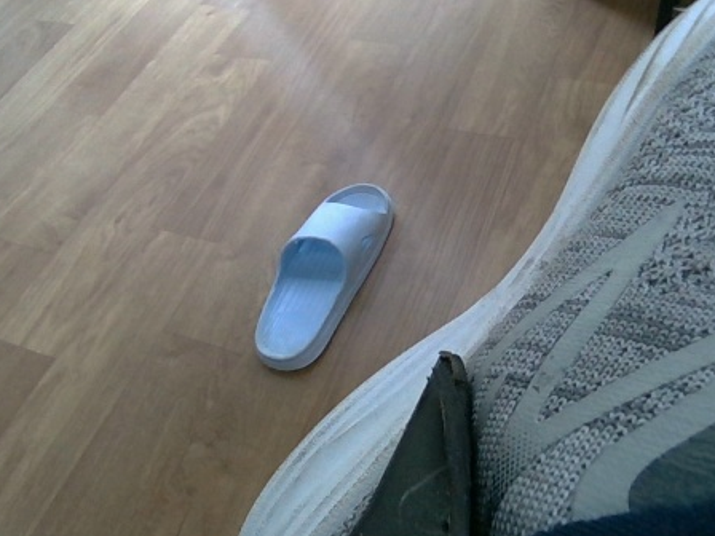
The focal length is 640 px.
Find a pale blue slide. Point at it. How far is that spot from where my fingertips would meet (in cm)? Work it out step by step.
Where the fingertips would meet: at (468, 371), depth ≈ 10.2 cm
Pale blue slide: at (329, 256), depth ≈ 67.6 cm
Ahead = object depth - fingertip depth = 67.6 - 10.2 = 57.4 cm
Right of the fingertips ≈ -9.7 cm
Down from the fingertips ≈ -0.1 cm
Straight-line distance = √(ahead² + right² + down²) = √(57.4² + (-9.7)² + (-0.1)²) = 58.2 cm
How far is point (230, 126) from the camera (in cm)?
90.0
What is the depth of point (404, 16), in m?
0.99
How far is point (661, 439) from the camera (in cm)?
6.5
